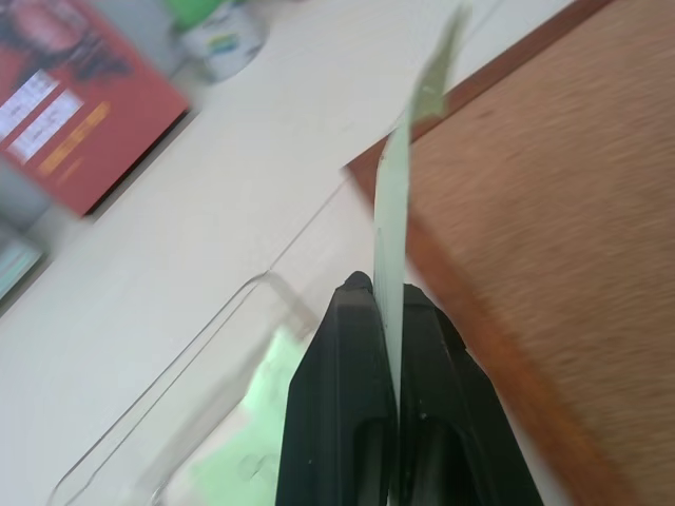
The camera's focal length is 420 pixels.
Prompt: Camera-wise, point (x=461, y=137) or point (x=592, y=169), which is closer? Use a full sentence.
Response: Between point (x=592, y=169) and point (x=461, y=137), the nearer to the camera turns out to be point (x=592, y=169).

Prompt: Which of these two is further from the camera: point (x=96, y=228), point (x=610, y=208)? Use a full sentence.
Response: Of point (x=96, y=228) and point (x=610, y=208), the more distant from the viewpoint is point (x=96, y=228).

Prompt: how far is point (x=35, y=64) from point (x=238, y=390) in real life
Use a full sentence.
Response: The vector from point (x=238, y=390) to point (x=35, y=64) has a length of 38.1 cm.

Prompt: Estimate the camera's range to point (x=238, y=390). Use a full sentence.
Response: The distance from the camera to point (x=238, y=390) is 21.0 cm.

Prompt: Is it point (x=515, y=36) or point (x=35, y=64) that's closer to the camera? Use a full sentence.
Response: Between point (x=515, y=36) and point (x=35, y=64), the one that comes first in depth is point (x=515, y=36).

